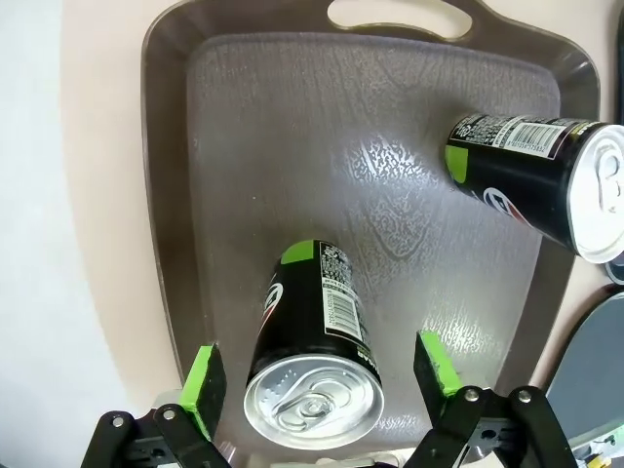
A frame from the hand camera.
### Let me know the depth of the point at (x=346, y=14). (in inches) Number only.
6.8

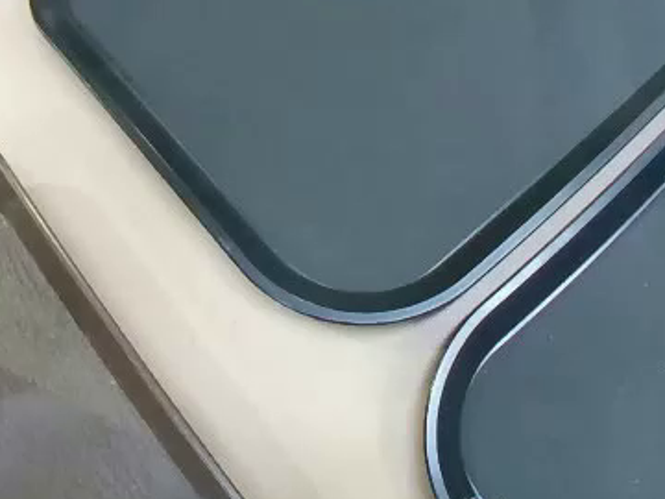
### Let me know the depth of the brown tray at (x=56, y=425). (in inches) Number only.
9.4

